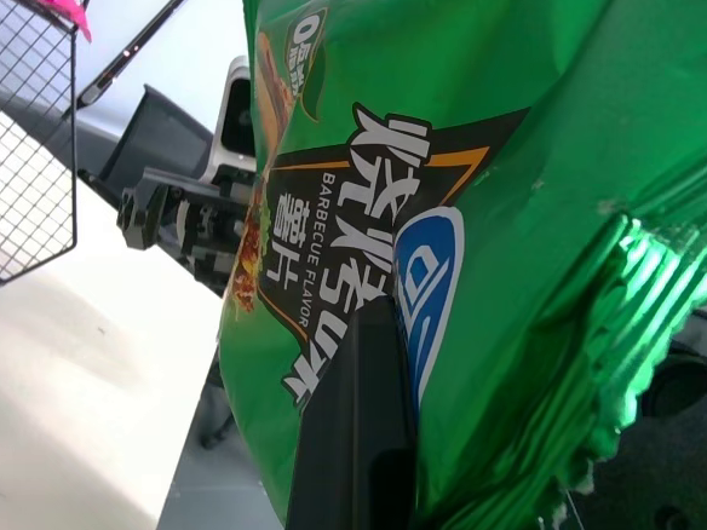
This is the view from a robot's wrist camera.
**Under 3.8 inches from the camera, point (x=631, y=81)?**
yes

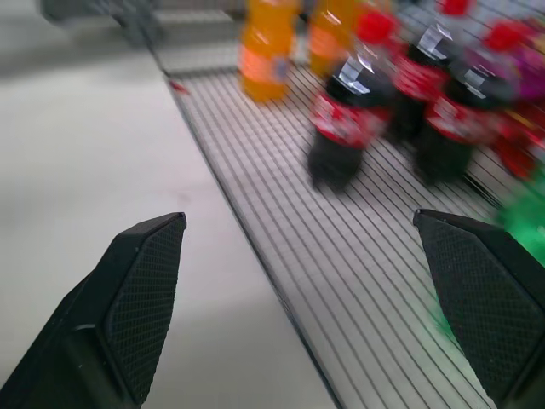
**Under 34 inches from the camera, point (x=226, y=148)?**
yes

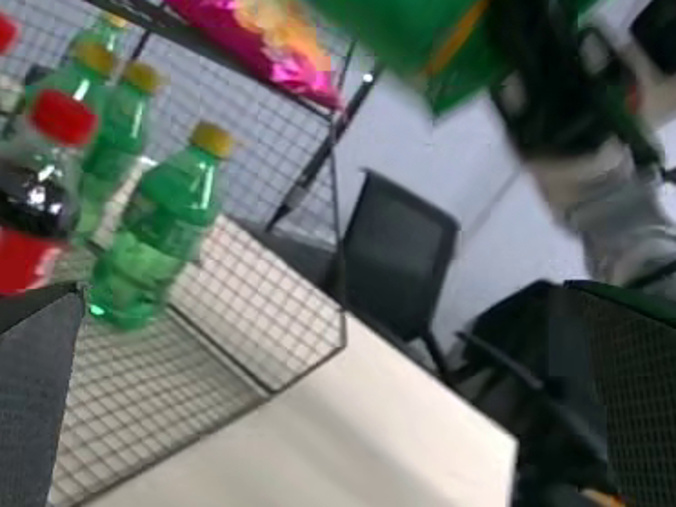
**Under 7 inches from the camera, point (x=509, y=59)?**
no

